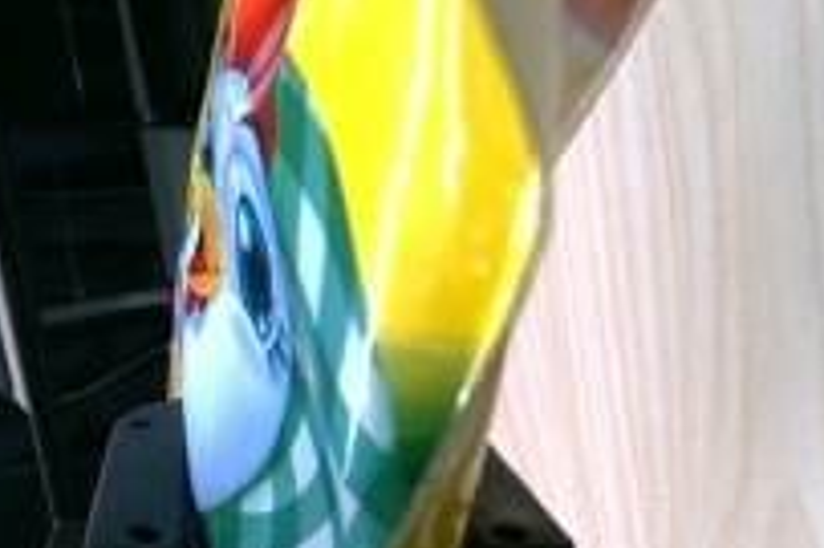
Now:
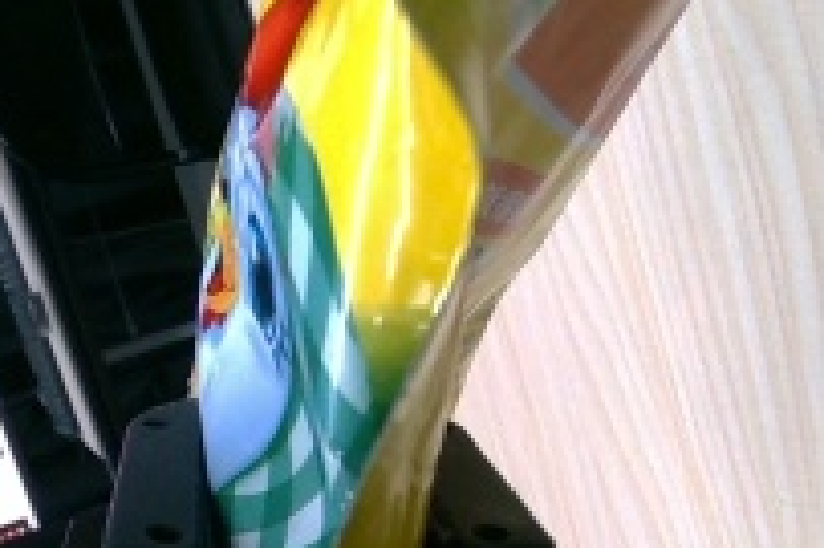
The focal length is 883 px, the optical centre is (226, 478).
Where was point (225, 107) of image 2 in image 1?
[198, 65]
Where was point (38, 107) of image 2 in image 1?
[5, 45]
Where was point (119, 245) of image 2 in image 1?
[78, 206]
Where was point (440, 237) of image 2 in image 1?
moved
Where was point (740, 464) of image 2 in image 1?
[625, 457]
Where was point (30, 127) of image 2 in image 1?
out of view
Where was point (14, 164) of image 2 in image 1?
out of view
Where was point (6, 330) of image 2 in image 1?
out of view
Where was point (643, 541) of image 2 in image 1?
hidden
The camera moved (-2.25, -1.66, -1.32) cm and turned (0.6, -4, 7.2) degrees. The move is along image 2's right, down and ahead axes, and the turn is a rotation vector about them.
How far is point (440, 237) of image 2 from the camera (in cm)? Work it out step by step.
Match in image 1: it moved, so can't triangulate
Estimated depth ≈ 6.4 cm
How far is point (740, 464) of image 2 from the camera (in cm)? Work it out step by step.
Match in image 1: (625, 457)
Lens distortion: small
Without the rotation = (625, 457) rotated by (-0.6, 4, -7.2) degrees = (696, 410)
Disparity in y = 410 - 464 = -54 px
Pixels from centre = 410 - 478 = -68 px
Depth = (focal length * move down - pixels from centre * move ahead) / disparity = (883 * (-1.66) - (-68) * (-1.32)) / (-54) = (-1465.78 - 89.76) / (-54) = -1555.54 / (-54) = 28.8 cm
